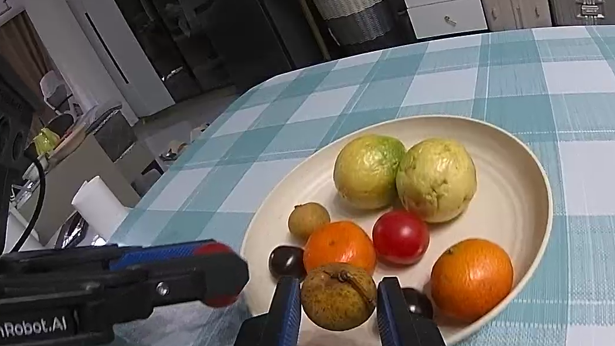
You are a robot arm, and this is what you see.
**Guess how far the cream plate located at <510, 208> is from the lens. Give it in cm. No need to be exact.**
About 21 cm

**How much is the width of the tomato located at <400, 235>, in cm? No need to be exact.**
About 3 cm

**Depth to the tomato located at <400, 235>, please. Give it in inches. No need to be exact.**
About 8 in

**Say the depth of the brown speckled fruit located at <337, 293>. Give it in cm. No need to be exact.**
About 12 cm

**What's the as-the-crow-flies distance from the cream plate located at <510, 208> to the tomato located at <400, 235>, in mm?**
About 78 mm

